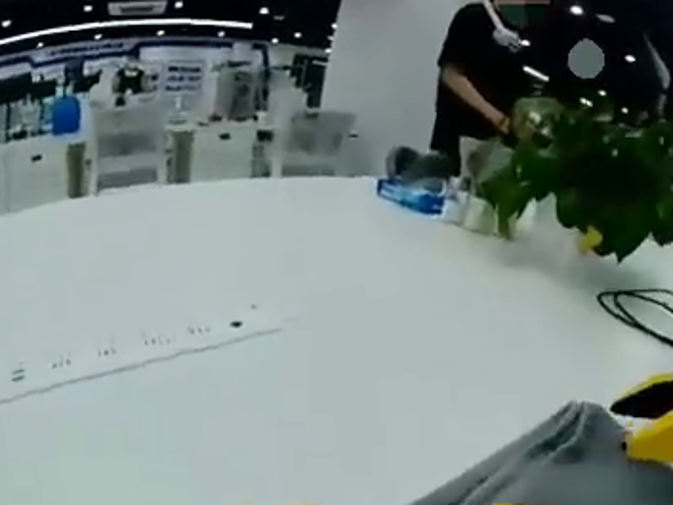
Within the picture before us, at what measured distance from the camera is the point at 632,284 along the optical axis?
1.997 ft

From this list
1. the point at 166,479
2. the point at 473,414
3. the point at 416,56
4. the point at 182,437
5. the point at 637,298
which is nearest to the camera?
the point at 166,479

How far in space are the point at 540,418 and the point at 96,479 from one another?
317 mm

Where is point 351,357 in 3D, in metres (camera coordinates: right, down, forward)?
(0.012, 0.086, 0.326)

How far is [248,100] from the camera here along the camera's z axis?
10.284 feet

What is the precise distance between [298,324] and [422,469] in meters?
0.187

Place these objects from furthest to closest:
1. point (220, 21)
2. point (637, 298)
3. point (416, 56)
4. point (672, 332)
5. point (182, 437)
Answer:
point (220, 21), point (416, 56), point (637, 298), point (672, 332), point (182, 437)

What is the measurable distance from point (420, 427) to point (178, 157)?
2.550 meters

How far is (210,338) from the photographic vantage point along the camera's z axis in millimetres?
333

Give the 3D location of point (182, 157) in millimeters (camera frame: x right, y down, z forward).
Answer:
(-1011, -635, 2434)

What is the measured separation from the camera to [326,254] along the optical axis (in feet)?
1.781

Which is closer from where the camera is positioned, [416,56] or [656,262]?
[656,262]

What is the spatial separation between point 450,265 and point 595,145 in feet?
0.938

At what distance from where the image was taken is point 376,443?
0.774ft

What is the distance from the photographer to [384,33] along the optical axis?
9.764 feet

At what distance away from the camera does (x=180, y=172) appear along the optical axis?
2446mm

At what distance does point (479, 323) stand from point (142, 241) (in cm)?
46.7

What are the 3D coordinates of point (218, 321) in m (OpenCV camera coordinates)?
(-0.111, 0.059, 0.360)

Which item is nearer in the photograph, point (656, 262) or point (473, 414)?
point (473, 414)

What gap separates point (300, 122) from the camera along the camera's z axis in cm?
270.2

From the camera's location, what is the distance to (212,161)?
8.268 ft

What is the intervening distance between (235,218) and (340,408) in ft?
1.520
